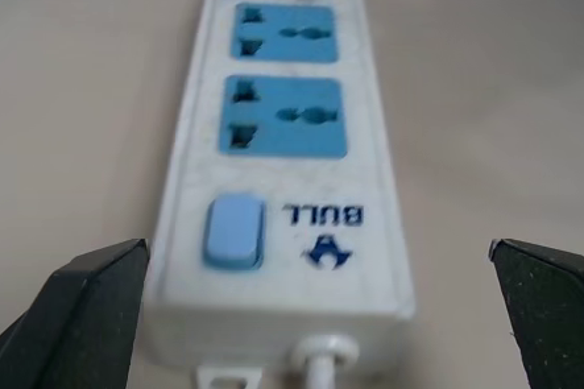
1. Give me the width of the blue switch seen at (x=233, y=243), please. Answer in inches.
0.5 in.
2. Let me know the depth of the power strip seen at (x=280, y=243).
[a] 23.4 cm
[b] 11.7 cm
[b]
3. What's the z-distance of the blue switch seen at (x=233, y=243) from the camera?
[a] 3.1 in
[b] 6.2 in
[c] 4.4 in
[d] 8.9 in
[c]
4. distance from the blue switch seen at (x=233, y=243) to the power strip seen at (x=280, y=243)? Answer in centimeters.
1.1 cm.
